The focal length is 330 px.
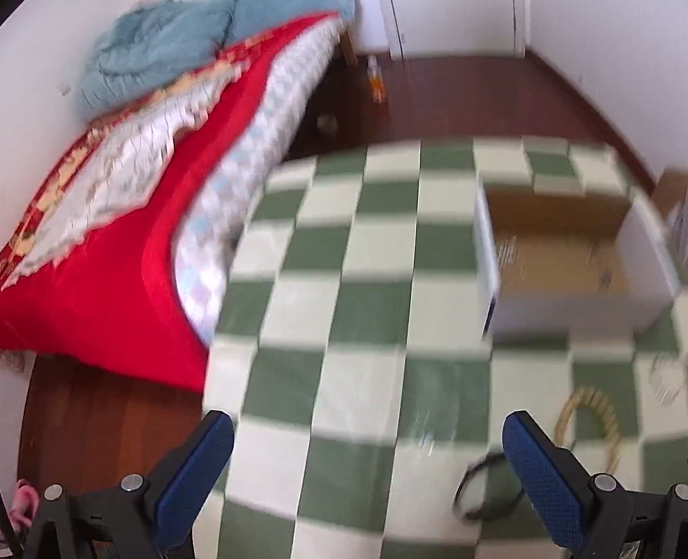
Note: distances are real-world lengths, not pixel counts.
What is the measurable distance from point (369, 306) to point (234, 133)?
0.479 metres

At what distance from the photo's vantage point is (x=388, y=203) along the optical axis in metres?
0.391

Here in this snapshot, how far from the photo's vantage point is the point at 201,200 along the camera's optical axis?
46.0 cm

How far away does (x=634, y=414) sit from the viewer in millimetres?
184

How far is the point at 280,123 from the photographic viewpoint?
64.5 cm

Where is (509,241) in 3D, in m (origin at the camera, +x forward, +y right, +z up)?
(0.315, 0.174, 0.045)

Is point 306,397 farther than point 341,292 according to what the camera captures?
No

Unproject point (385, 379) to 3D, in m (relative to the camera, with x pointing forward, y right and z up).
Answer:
(0.271, 0.036, -0.086)

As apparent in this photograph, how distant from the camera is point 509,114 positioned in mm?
1211

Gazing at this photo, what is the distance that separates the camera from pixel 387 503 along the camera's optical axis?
0.211 m

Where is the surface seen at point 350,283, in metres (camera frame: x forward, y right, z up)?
(0.338, 0.007, -0.004)

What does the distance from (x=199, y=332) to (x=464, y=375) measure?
14.20 inches

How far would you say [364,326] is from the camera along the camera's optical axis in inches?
12.03

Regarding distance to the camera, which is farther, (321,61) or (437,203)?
(321,61)

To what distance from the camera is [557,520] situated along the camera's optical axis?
5.4 cm

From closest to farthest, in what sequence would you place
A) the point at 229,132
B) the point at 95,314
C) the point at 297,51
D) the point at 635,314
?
the point at 635,314 < the point at 95,314 < the point at 229,132 < the point at 297,51

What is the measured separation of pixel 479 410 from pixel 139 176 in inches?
28.96

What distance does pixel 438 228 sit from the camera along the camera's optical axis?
1.149 feet

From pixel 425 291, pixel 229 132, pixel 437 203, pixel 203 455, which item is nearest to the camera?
pixel 203 455

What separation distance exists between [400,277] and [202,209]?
31.6cm

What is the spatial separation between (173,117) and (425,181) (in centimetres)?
65.7

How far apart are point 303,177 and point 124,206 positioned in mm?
329
